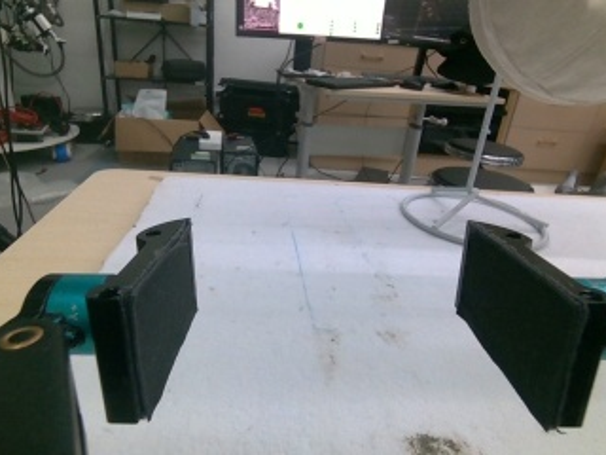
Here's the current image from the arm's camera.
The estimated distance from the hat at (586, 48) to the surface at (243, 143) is 165 cm.
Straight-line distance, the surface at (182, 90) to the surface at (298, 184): 261 cm.
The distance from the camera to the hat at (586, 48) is 25 cm.
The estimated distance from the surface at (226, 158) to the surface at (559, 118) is 232 cm.
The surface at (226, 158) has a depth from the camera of 169 cm.
